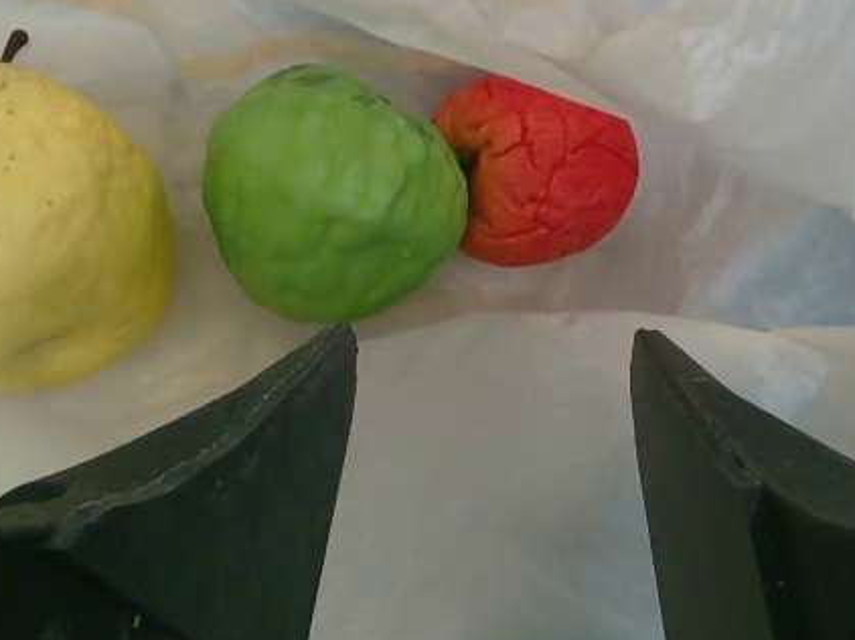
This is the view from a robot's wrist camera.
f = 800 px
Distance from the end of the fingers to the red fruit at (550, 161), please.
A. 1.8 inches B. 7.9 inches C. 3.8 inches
C
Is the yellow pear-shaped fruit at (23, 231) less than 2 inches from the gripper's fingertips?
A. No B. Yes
A
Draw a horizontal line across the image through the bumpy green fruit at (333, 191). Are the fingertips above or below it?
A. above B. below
B
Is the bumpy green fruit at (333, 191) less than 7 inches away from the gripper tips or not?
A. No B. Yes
B
